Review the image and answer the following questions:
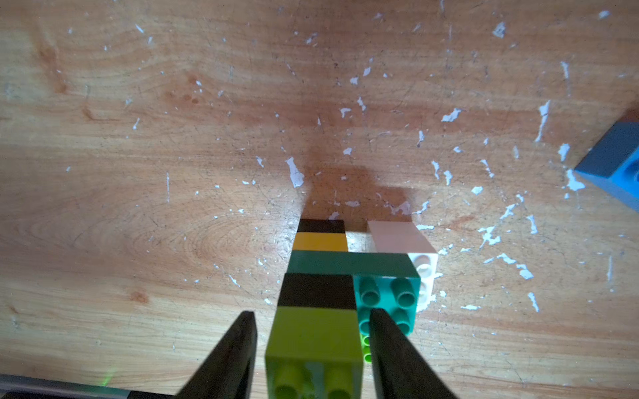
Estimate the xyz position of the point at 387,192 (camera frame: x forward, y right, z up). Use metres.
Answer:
(0.152, 0.051, 0.001)

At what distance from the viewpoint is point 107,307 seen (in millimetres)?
201

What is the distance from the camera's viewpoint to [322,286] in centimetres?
9.8

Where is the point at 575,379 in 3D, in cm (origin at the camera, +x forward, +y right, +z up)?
(19.1, 22.4, -14.7)

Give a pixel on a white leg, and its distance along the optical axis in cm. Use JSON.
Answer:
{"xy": [401, 237], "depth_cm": 13.9}

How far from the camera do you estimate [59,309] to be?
0.206 metres

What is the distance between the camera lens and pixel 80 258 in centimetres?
18.6

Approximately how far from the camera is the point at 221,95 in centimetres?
14.0

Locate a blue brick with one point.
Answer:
(615, 162)

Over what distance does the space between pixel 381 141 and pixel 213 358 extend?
0.131 meters

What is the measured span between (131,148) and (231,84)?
84mm

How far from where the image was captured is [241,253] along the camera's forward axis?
6.86 inches

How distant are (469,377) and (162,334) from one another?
0.914 ft

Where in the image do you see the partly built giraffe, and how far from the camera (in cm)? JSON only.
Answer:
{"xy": [318, 293], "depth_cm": 9.5}

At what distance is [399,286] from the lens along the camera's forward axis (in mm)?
102

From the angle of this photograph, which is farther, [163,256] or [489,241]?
[163,256]

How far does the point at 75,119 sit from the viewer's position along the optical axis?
151mm

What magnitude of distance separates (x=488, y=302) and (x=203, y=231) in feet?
0.738

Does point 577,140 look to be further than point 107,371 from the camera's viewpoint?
No

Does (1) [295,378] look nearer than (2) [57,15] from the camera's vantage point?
Yes
